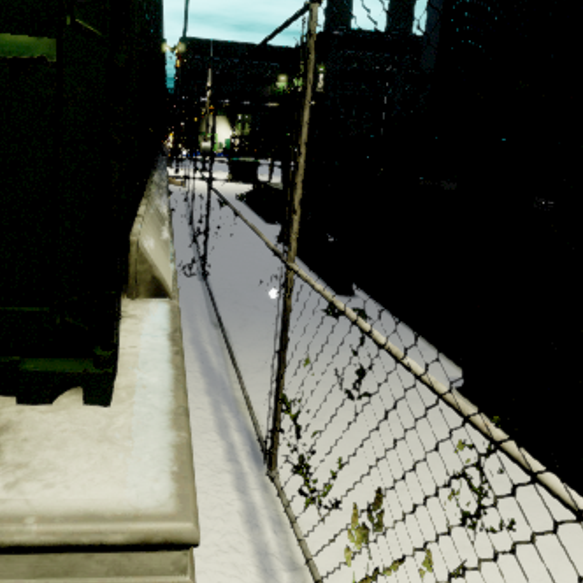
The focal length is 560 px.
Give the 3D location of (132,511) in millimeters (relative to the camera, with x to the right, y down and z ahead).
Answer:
(-289, 384, 1036)

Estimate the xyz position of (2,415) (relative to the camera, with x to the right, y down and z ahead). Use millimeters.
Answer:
(-668, 280, 1274)

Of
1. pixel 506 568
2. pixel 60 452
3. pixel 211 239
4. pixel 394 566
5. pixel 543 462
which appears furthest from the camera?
pixel 211 239

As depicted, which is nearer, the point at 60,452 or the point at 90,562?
the point at 90,562

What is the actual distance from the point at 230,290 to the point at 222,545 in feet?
18.0

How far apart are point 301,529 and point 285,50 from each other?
3088 inches

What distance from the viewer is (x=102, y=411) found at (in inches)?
53.1

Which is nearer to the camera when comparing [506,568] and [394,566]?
[394,566]

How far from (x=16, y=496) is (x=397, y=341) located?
6.28 metres

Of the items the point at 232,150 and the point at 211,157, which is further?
the point at 232,150

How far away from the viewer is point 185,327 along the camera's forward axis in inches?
248

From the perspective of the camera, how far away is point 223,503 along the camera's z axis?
3486 millimetres

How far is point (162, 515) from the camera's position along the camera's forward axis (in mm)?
1039

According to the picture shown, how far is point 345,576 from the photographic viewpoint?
329cm

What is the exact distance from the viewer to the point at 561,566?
363cm

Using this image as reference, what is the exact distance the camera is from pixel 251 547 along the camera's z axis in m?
3.22

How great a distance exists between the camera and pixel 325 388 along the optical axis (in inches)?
217

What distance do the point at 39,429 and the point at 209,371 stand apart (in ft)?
13.4

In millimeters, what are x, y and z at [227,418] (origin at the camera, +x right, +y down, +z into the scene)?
(-526, 956, 4501)

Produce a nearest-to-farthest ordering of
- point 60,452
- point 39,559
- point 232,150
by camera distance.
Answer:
point 39,559
point 60,452
point 232,150

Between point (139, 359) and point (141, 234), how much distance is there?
2.70ft

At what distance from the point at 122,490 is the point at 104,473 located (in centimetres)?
7

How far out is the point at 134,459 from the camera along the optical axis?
1.19 metres
